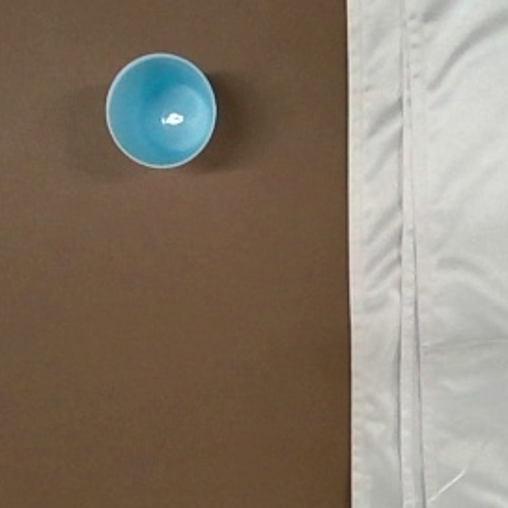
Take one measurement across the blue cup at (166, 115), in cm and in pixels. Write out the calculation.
Physical span ≈ 8.5 cm
Opposite edges: (121, 70), (200, 150)
Apparent span = √((200 − 121)² + (150 − 70)²) = 112 px
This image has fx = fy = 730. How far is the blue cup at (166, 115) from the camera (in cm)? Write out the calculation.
Distance = focal length × physical span / apparent span = 730 × 8.5 / 112 = 55.4 cm
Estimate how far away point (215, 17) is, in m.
0.56
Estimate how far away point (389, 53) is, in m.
0.56
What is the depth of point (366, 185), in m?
0.58
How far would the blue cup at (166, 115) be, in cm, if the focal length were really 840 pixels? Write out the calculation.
Distance = focal length × physical span / apparent span = 840 × 8.5 / 112 = 63.8 cm
